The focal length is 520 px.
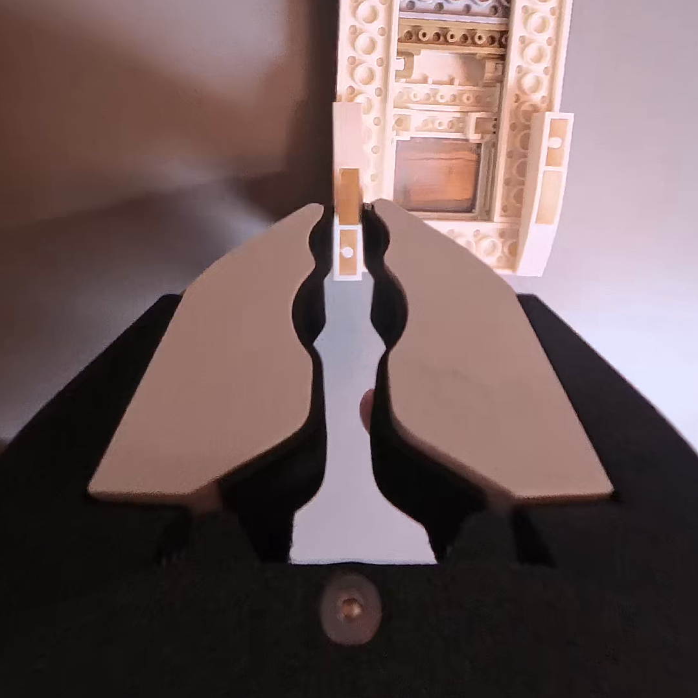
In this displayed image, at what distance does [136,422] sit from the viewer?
7.6 cm

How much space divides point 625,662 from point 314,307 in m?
0.07

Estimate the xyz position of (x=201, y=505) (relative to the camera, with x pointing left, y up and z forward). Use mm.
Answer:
(18, -17, 68)

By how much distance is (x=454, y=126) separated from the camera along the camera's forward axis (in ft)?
0.48

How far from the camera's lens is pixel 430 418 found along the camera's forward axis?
76mm

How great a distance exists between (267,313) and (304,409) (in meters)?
0.02

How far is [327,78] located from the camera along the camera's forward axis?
0.14 m

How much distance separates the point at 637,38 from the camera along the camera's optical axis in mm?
145

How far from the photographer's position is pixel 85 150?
0.15 metres

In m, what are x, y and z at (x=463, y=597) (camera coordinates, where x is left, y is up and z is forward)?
(-0.011, -0.023, 0.056)

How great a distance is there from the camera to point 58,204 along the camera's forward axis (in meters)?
0.15

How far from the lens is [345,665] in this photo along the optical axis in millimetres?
53

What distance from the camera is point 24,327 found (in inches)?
6.61

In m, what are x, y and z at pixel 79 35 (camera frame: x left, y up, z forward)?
(0.078, 0.090, 0.134)
